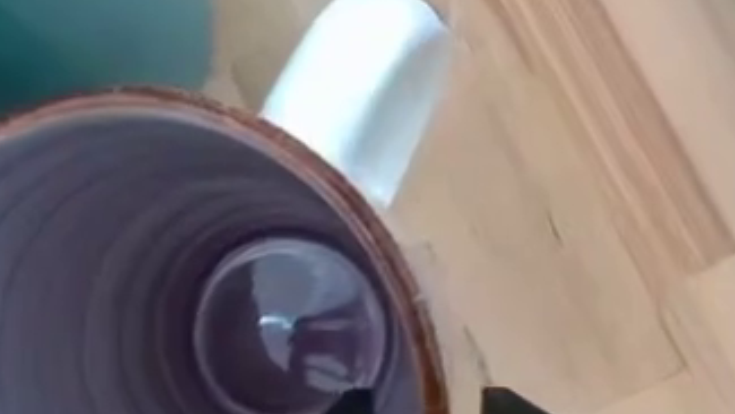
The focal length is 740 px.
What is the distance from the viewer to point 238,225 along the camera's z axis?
0.143 meters

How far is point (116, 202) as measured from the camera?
118 millimetres

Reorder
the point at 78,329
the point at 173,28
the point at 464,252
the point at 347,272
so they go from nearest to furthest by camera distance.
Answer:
the point at 78,329 < the point at 347,272 < the point at 173,28 < the point at 464,252

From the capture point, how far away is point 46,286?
0.391 ft

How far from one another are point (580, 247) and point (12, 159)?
14.2 cm

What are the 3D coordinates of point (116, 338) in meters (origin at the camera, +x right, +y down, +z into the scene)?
(-0.047, 0.025, 0.135)

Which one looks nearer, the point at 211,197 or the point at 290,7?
the point at 211,197

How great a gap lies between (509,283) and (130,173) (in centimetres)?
11.5

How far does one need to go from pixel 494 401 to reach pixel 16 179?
7.2 centimetres

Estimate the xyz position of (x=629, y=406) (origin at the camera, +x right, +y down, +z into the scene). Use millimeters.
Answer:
(70, 53, 191)

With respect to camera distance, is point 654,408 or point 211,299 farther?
point 654,408

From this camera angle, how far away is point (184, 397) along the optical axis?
0.480ft

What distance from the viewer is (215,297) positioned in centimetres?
15.3

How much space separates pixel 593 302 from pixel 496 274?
27 mm

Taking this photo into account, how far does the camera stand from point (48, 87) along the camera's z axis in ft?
0.449

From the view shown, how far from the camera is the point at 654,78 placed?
19.4cm

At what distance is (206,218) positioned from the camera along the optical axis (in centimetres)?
13.6

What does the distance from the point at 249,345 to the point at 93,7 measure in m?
0.072

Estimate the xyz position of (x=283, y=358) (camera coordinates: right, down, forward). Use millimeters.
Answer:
(-18, 32, 153)

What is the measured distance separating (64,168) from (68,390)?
4.4 cm

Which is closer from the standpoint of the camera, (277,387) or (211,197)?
(211,197)

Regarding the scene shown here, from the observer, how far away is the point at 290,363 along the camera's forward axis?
15.3cm

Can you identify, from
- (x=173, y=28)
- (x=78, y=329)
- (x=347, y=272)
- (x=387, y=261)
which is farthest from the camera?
(x=173, y=28)
